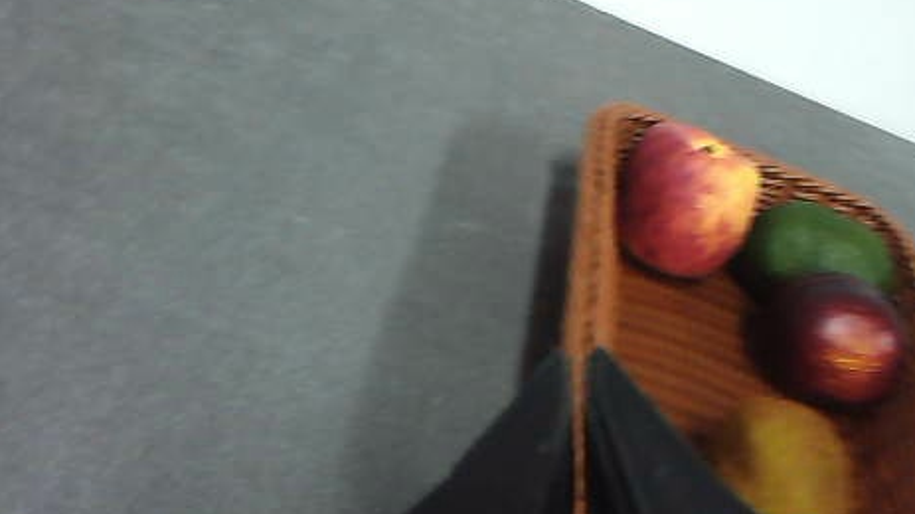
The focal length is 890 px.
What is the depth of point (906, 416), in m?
0.41
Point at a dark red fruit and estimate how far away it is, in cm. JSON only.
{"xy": [840, 344], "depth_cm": 39.4}
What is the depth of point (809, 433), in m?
0.33
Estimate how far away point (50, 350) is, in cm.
29.3
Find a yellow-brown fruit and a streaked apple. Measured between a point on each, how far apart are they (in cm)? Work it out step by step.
Yellow-brown fruit: at (787, 475), depth: about 30.9 cm
Streaked apple: at (688, 200), depth: about 42.3 cm
Difference in the image plane: about 9.1 cm
Depth difference = 42.3 - 30.9 = 11.4 cm
Distance = sqrt(difference in the image plane^2 + depth difference^2) = sqrt(9.1^2 + 11.4^2) = 14.6 cm
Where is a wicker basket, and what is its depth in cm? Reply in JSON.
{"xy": [595, 281], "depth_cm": 35.0}
